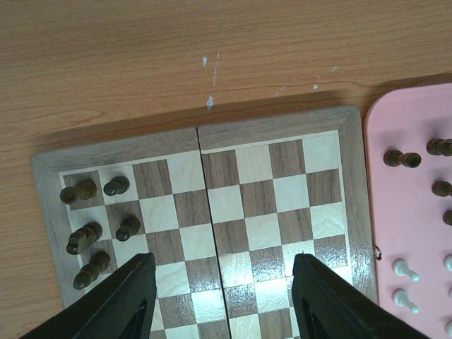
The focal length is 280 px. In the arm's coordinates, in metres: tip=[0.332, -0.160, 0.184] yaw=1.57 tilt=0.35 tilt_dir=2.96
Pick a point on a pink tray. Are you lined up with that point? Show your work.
Pink tray: at (410, 116)
Where the gripper would land: (214, 196)
Offset right in the picture ≈ 0.191 m
Offset up in the picture ≈ 0.072 m
Picture right, in the arm's axes = (cos(yaw), sin(yaw)) = (cos(1.57), sin(1.57)) = (0.001, 1.000)
Picture up, in the arm's axes = (-sin(yaw), cos(yaw)) = (-1.000, 0.001)
Move = offset right · picture right + offset up · picture up = 0.191 · (0.001, 1.000) + 0.072 · (-1.000, 0.001) = (-0.072, 0.191) m
Goal = tip + move = (0.332, -0.160) + (-0.072, 0.191) = (0.260, 0.031) m
Distance to move = √((-0.072)² + 0.191²) = 0.204 m
Lined up (within 0.02 m)? 0.204 ≥ 0.02, so no
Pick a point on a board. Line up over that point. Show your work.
Board: at (263, 191)
Where the gripper would land: (214, 196)
Offset right in the picture ≈ 0.042 m
Offset up in the picture ≈ 0.004 m
Picture right, in the arm's axes = (cos(yaw), sin(yaw)) = (cos(1.57), sin(1.57)) = (0.001, 1.000)
Picture up, in the arm's axes = (-sin(yaw), cos(yaw)) = (-1.000, 0.001)
Move = offset right · picture right + offset up · picture up = 0.042 · (0.001, 1.000) + 0.004 · (-1.000, 0.001) = (-0.004, 0.042) m
Goal = tip + move = (0.332, -0.160) + (-0.004, 0.042) = (0.328, -0.118) m
Distance to move = √((-0.004)² + 0.042²) = 0.042 m
Lined up before moving (within 0.02 m)? 0.042 ≥ 0.02, so no
